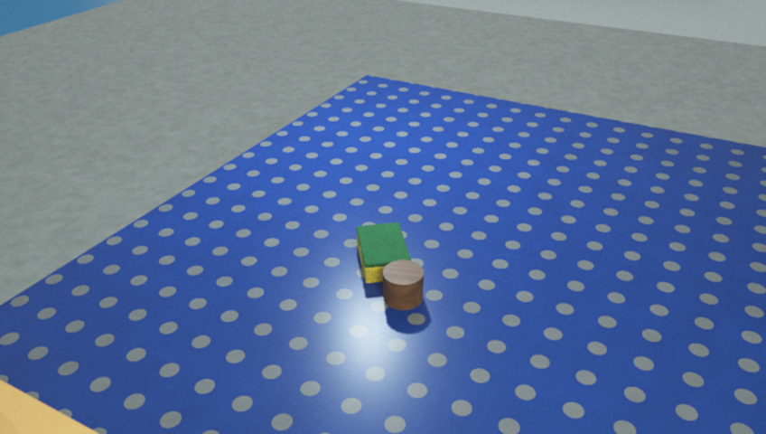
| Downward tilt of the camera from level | 32 degrees |
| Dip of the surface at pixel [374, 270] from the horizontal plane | 89 degrees |
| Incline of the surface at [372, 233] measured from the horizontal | 0 degrees |
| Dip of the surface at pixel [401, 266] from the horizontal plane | 0 degrees |
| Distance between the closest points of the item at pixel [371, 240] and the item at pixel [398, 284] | 0.8 cm |
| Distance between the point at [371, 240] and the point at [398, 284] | 11.0 cm |
